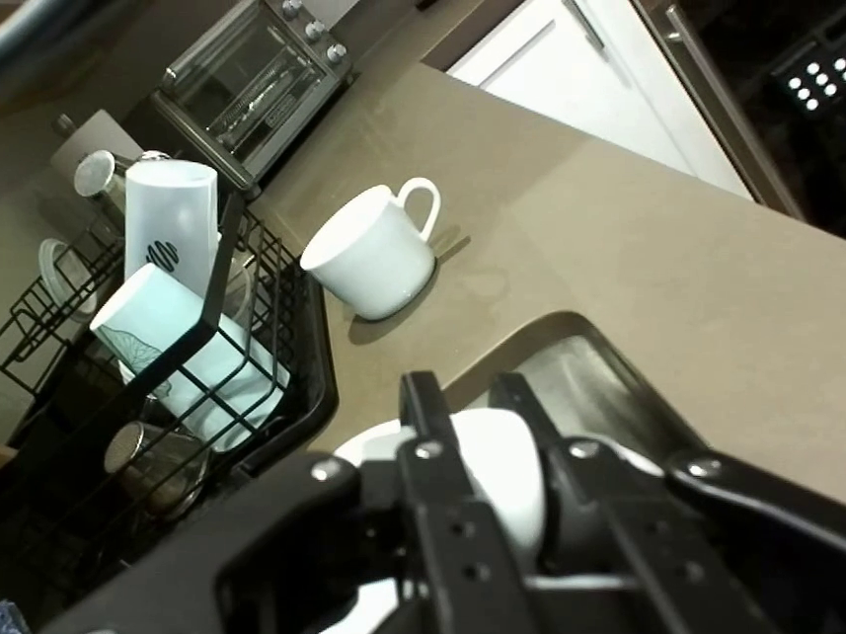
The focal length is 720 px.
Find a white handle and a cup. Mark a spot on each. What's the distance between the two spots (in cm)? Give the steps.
White handle: pixel (428, 186), depth ≈ 55.5 cm
Cup: pixel (170, 186), depth ≈ 55.7 cm
Difference across the image ≈ 19.9 cm
Depth difference = 55.7 - 55.5 = 0.2 cm
Total distance = √(difference across the image² + depth difference²) = √(19.9² + 0.2²) = 19.9 cm
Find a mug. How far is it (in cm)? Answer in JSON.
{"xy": [367, 255], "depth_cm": 52.6}
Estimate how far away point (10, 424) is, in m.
0.802
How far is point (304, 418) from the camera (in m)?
0.502
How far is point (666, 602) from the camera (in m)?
0.084
